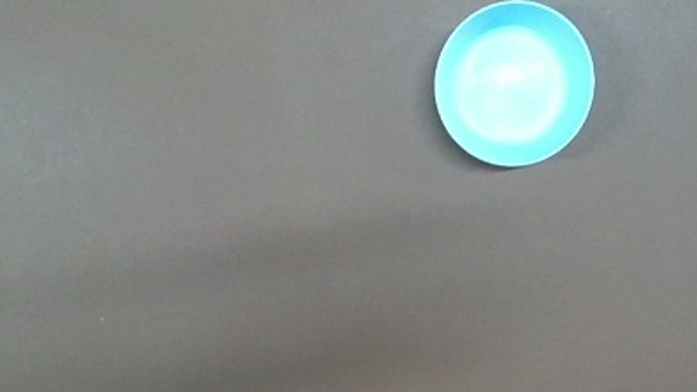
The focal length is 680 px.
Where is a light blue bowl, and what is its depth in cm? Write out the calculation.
Pixel: (515, 71)
Opposite edges: (515, 0), (515, 166)
Apparent size = 166 - 0 = 166 px
Physical size ≈ 12.4 cm
Depth = focal length * physical size / apparent size = 680 * 12.4 / 166 = 50.8 cm
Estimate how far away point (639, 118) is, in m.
0.548
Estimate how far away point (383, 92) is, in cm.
55.1
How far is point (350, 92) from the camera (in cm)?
55.3
